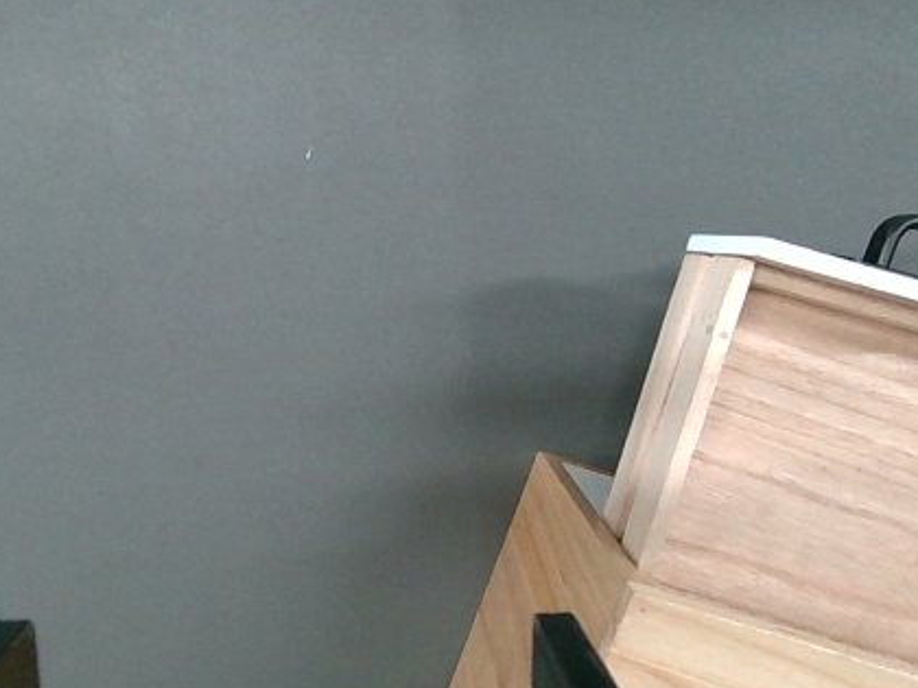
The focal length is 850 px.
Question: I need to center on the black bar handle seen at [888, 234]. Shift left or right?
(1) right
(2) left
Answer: 1

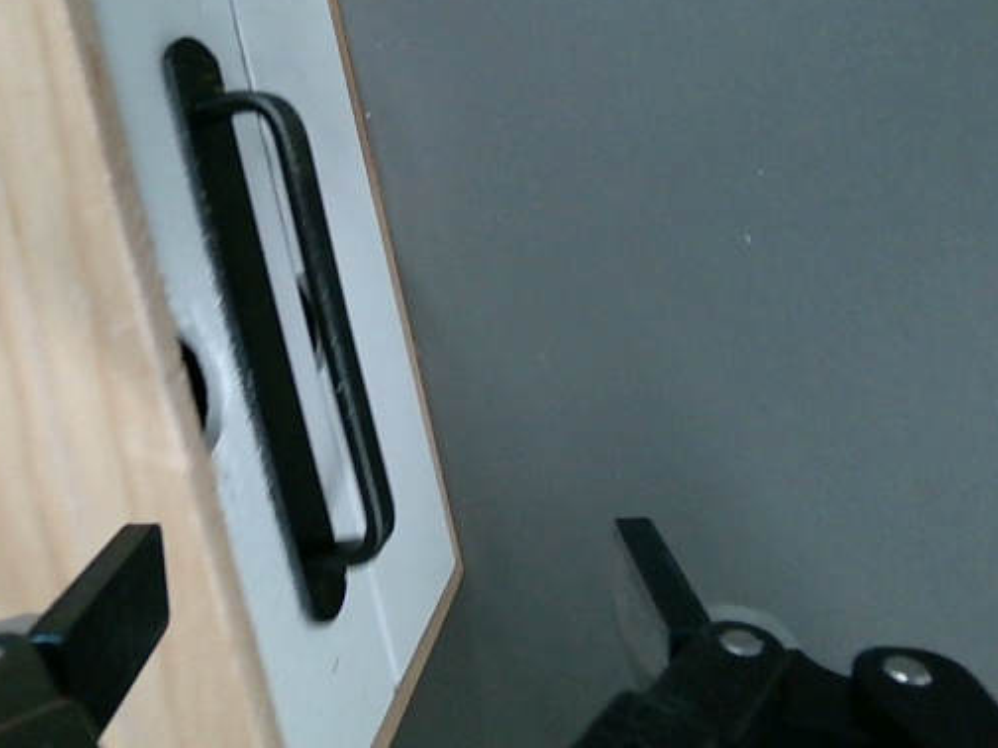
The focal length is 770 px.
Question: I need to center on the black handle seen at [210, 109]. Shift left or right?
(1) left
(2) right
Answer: 1

